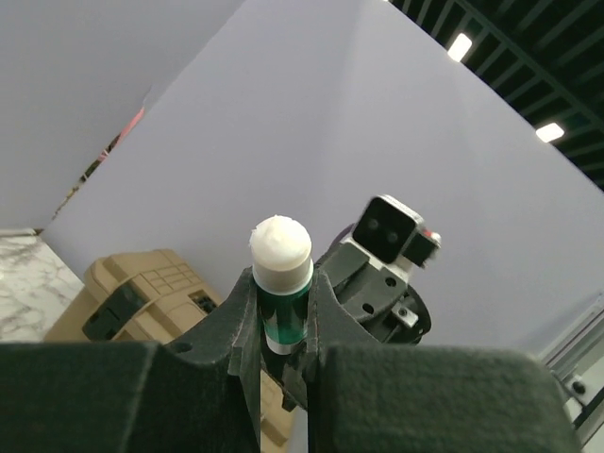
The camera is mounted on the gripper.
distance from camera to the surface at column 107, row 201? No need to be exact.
91 centimetres.

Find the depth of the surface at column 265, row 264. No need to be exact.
11 centimetres.

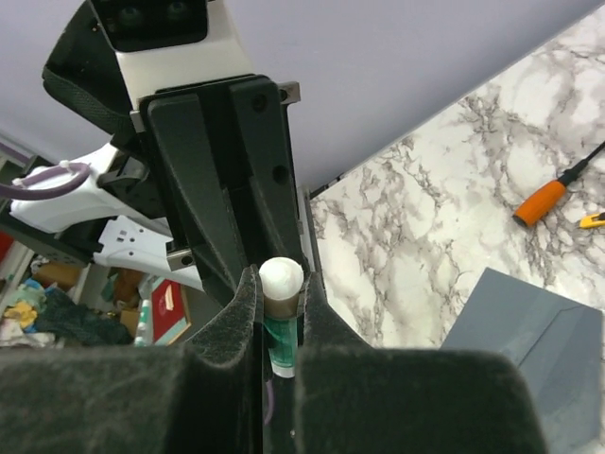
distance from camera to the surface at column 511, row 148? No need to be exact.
53 centimetres.

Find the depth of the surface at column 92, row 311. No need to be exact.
198 centimetres.

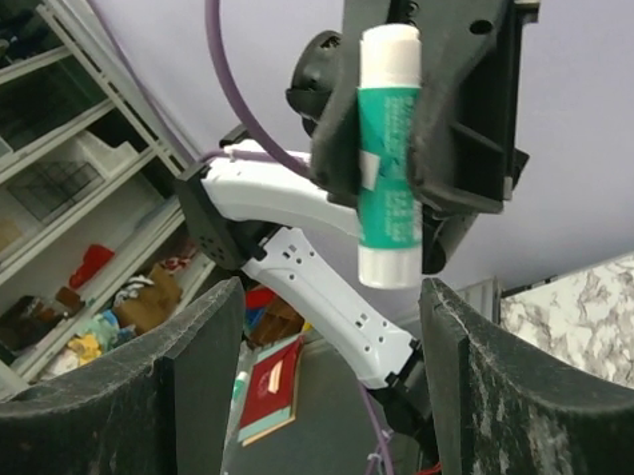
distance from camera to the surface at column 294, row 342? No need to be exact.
105 centimetres.

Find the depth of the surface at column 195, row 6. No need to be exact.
71 centimetres.

